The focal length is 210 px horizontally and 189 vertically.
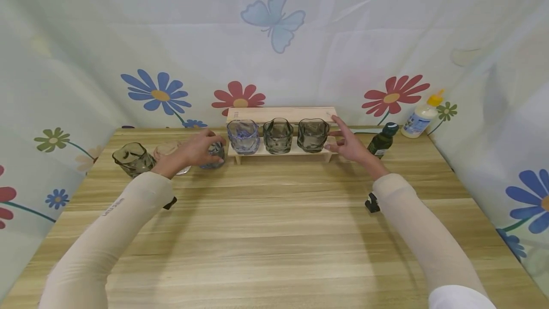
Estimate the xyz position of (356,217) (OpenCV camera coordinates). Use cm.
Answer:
(18.3, 16.1, 49.7)

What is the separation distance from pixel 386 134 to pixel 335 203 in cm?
22.6

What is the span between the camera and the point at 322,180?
562 millimetres

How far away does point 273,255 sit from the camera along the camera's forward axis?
436mm

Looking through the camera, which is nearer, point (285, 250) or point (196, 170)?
point (285, 250)

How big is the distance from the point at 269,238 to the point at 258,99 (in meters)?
0.40

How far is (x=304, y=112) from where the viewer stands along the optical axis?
586 mm

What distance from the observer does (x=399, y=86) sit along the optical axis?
22.06 inches

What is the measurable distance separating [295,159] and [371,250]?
302 millimetres

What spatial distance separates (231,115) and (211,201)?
25.0 cm

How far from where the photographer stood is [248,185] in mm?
544

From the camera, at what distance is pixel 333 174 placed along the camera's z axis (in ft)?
1.89

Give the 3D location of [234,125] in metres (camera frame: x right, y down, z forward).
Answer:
(-0.116, -0.085, 0.540)

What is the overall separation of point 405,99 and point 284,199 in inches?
18.10

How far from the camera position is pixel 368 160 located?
18.47 inches

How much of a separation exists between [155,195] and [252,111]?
32.5cm

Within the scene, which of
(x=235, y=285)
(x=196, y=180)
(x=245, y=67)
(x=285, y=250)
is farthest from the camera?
(x=196, y=180)

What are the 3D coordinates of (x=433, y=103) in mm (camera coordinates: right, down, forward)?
(427, -160, 582)

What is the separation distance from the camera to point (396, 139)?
67.5 cm

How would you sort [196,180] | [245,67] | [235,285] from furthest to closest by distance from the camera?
1. [196,180]
2. [245,67]
3. [235,285]

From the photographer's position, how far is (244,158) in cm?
60.2

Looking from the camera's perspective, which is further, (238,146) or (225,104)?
(225,104)
